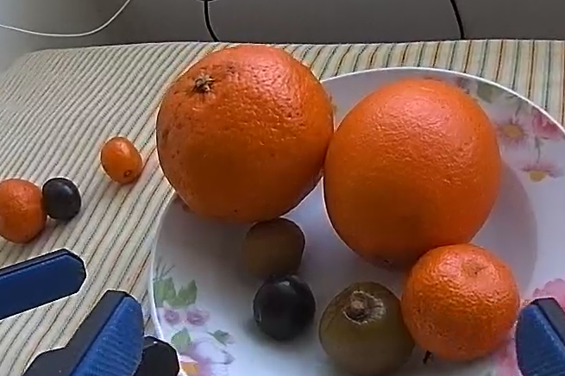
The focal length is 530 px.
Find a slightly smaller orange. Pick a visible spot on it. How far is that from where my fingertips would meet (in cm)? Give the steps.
Where the fingertips would meet: at (329, 305), depth ≈ 12.9 cm
Slightly smaller orange: at (461, 300), depth ≈ 15.1 cm
Ahead = object depth − fingertip depth = 15.1 − 12.9 = 2.2 cm
Right of the fingertips ≈ 4.0 cm
Down from the fingertips ≈ 0.6 cm
Straight-line distance = √(ahead² + right² + down²) = √(2.2² + 4.0² + 0.6²) = 4.6 cm
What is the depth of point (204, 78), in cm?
20.0
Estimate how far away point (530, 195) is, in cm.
20.0
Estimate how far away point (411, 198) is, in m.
0.170
